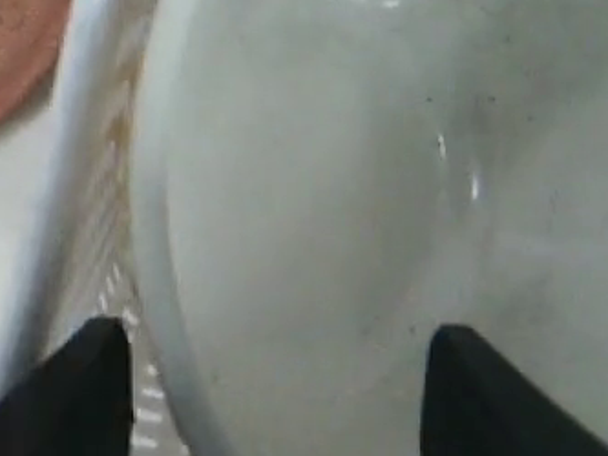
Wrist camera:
Looking through the camera, the pale grey-green bowl @ (x=440, y=159) is about 197 mm away.
Looking through the camera, the point at (x=48, y=365) is about 99 mm away.
Looking through the camera, the point at (x=75, y=427) is about 90 mm away.
Looking through the camera, the point at (x=24, y=97) is about 178 mm away.
